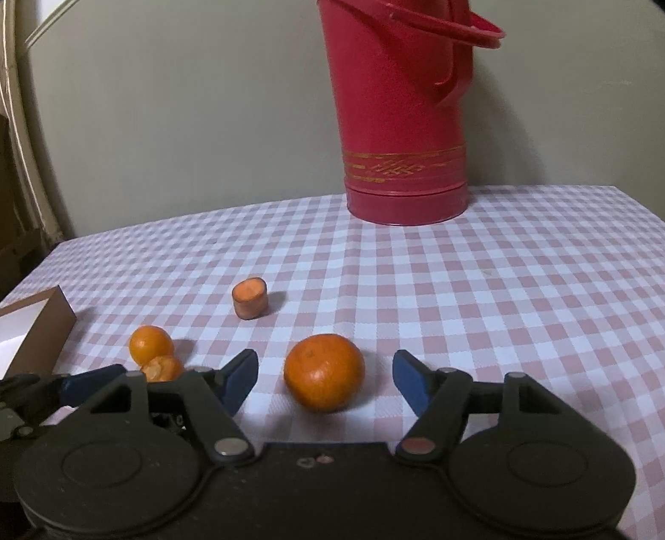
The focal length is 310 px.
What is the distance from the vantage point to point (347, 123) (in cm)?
31.8

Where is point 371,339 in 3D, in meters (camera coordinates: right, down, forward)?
(0.025, 0.045, 0.200)

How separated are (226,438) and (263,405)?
0.386 feet

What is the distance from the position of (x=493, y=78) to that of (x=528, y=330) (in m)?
0.368

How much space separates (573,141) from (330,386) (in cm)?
51.6

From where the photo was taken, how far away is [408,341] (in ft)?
0.634

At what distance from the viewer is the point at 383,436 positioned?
14.0cm

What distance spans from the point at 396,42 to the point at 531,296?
0.806 feet

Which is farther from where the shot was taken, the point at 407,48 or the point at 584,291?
the point at 407,48

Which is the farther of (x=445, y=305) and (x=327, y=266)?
(x=327, y=266)

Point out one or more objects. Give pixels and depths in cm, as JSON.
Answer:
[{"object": "bigger orange", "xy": [324, 371], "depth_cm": 14.2}]

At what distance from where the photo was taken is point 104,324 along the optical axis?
9.99 inches

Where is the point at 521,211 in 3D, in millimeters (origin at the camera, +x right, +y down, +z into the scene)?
(227, -72, 331)

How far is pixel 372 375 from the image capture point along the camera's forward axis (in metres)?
0.175

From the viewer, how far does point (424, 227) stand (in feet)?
1.061

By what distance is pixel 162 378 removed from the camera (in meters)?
0.161

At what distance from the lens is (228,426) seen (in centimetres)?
6.2

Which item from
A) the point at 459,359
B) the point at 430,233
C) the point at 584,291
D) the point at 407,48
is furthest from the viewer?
the point at 430,233
